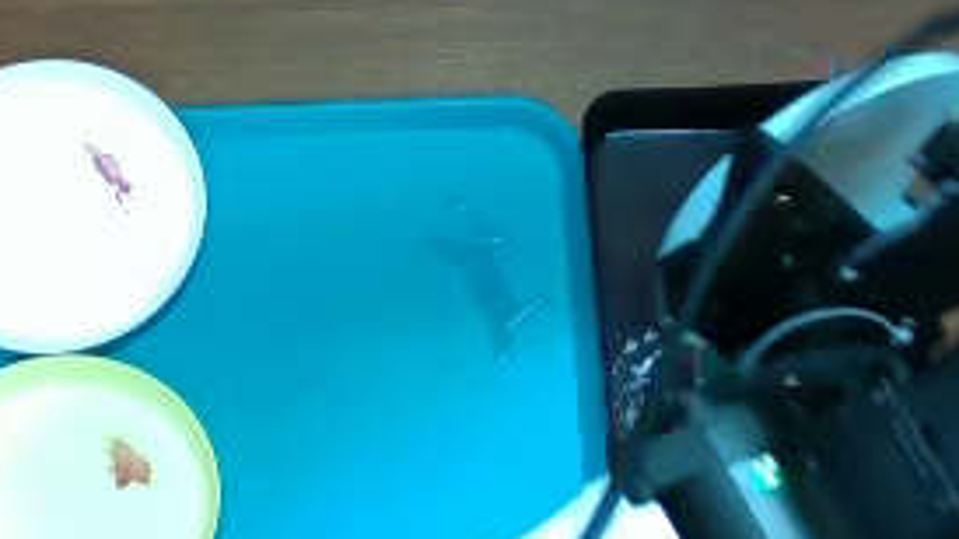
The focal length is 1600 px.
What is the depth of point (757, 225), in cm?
57.0
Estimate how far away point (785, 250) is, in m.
0.573
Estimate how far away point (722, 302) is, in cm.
59.2
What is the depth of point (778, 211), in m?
0.566
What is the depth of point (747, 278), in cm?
58.3
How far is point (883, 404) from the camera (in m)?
0.501
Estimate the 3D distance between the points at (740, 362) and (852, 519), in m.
0.122
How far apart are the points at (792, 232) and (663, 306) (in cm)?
5.5
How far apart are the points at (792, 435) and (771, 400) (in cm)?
1.2
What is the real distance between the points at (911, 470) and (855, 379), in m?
0.061
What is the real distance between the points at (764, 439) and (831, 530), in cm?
3.3
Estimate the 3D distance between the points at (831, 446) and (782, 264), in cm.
9.0
